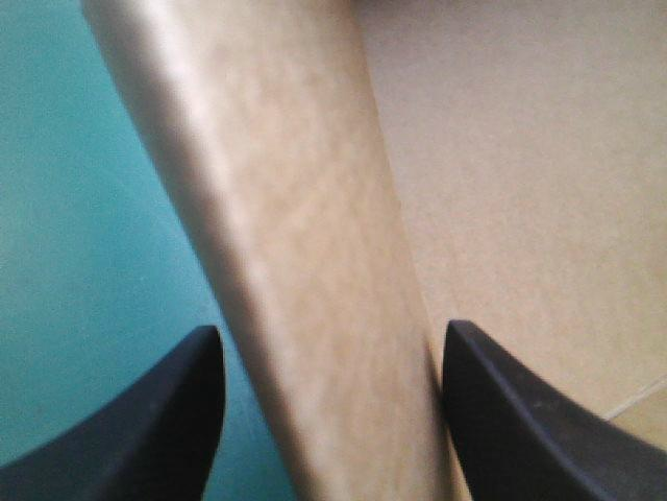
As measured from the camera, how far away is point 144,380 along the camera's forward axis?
0.297 ft

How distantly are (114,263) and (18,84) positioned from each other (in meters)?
0.137

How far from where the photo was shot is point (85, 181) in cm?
30.7

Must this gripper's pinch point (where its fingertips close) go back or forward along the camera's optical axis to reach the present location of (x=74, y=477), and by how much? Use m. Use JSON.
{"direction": "back", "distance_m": 0.057}

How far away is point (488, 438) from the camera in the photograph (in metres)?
0.091

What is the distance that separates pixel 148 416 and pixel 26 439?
0.254 meters

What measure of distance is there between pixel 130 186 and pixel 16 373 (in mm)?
119

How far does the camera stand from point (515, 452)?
7.9 cm

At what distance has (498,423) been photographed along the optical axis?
0.086 meters

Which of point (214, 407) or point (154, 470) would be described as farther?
point (214, 407)

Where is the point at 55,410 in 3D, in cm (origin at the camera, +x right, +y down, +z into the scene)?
(-14.8, 10.1, 28.3)

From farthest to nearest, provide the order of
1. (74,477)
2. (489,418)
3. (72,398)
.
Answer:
(72,398) → (489,418) → (74,477)

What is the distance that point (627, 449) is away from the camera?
0.069m

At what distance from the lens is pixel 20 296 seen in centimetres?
29.3

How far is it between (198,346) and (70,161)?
0.827ft

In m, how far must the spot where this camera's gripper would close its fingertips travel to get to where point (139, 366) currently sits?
0.210

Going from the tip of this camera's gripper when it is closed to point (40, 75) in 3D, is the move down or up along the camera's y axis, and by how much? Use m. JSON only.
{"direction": "up", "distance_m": 0.126}

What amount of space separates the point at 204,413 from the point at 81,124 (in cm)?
27.3

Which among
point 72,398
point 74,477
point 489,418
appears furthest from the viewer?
point 72,398

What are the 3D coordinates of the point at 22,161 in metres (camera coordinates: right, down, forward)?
(-0.180, -0.037, 0.306)

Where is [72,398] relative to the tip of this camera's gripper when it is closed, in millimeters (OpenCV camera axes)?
(-142, 64, 165)

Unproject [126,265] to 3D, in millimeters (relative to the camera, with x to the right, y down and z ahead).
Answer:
(-117, 24, 299)

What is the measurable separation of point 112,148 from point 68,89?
5.3 cm

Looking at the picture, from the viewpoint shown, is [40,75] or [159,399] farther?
[40,75]

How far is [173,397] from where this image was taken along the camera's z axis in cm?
8.6

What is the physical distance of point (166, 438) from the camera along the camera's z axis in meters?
0.081

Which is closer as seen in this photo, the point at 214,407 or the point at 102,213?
the point at 214,407
